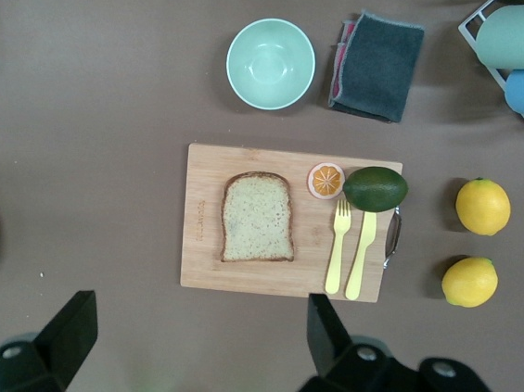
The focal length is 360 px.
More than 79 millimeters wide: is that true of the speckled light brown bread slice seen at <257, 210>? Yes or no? yes
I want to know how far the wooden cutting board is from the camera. 555 millimeters
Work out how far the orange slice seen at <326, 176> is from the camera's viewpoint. 551 millimeters
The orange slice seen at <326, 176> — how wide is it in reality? 55 millimeters
